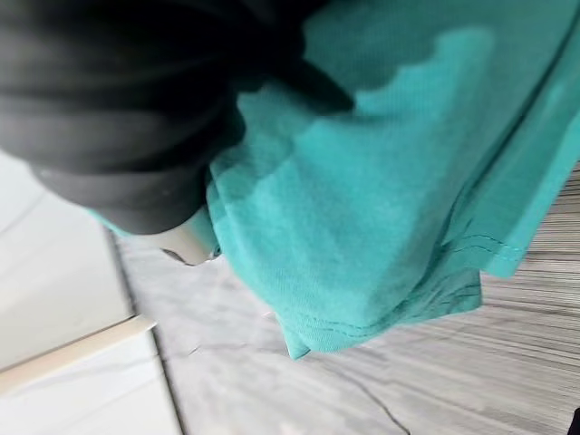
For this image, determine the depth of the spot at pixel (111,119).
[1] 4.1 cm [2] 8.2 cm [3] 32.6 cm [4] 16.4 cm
[2]
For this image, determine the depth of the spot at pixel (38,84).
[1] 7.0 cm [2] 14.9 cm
[1]
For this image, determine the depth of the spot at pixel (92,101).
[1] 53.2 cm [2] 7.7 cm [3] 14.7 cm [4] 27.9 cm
[2]
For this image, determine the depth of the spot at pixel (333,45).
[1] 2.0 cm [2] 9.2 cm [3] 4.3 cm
[2]
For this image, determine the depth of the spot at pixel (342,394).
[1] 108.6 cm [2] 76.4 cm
[2]
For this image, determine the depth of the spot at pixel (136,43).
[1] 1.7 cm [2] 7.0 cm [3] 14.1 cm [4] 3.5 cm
[2]
